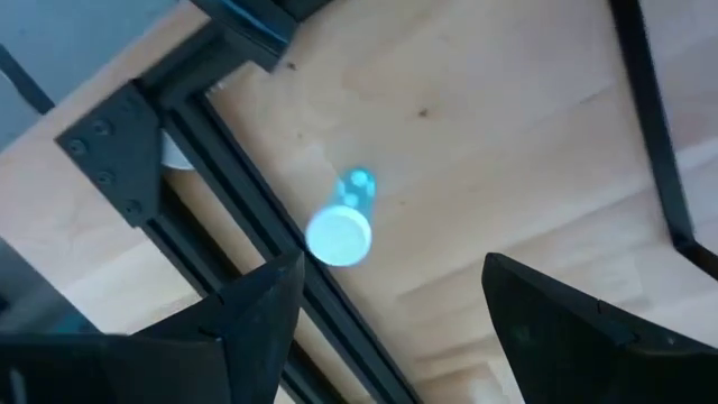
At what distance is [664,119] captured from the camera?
171 millimetres

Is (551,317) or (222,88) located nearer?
(551,317)

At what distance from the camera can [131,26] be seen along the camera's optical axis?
17.9 centimetres

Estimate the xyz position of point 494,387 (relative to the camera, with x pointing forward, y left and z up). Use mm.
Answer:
(266, -98, -134)

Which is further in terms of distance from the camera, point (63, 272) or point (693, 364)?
point (63, 272)

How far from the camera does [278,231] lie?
0.206 metres

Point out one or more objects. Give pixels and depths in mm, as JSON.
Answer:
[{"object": "black frame rail", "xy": [224, 157], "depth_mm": 190}]

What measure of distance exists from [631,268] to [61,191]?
1.149ft

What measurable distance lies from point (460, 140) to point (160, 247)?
0.595 ft

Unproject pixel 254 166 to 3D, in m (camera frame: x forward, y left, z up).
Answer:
(0.207, 0.061, 0.022)

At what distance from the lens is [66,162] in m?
0.217

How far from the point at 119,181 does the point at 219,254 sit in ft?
0.226

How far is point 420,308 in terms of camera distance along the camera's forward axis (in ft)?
0.790

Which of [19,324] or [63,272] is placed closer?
[63,272]

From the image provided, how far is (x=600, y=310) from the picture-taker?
2.67 inches

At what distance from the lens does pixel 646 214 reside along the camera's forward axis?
0.193 m

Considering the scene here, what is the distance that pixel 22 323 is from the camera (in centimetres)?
156.1

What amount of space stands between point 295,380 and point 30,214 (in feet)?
0.688
